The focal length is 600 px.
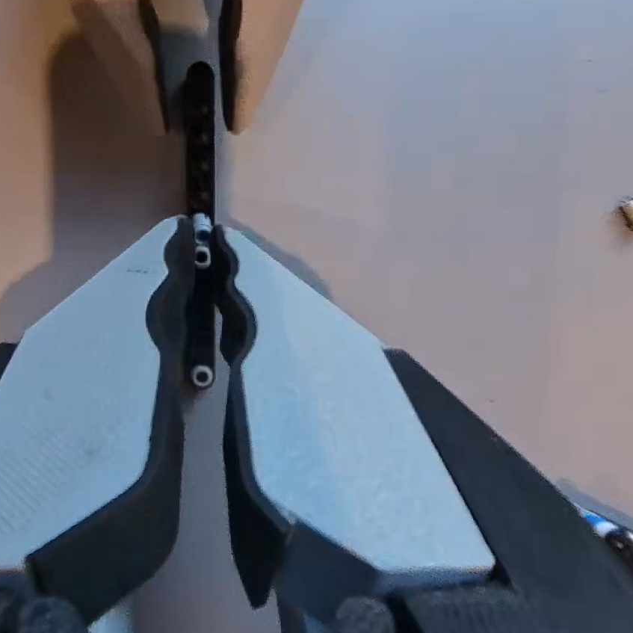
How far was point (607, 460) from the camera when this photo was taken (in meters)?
0.201

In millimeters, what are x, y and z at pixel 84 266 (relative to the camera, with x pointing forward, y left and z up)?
(157, 66, 14)

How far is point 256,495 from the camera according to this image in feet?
0.239

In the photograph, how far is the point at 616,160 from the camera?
0.194 meters

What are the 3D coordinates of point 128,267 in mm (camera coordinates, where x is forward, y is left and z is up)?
(111, 37, 10)

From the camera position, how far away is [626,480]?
20.3cm

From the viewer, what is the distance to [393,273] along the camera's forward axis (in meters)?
0.180

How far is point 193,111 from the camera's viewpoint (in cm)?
15.4

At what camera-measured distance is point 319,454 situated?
0.080m

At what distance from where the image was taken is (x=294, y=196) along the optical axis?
0.171m

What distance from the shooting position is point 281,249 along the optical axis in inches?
6.74
